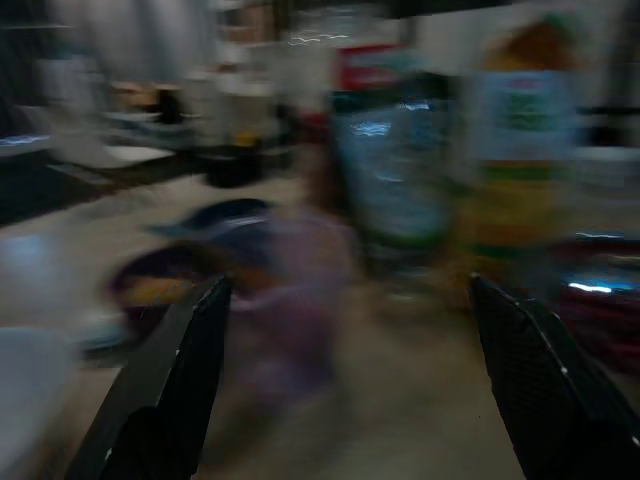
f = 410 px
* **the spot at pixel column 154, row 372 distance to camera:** 2.6 inches
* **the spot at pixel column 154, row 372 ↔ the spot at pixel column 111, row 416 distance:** 0.3 inches
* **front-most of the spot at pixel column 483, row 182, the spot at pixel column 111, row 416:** the spot at pixel column 111, row 416
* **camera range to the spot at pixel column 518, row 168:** 10.7 inches
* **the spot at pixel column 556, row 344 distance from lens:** 2.9 inches
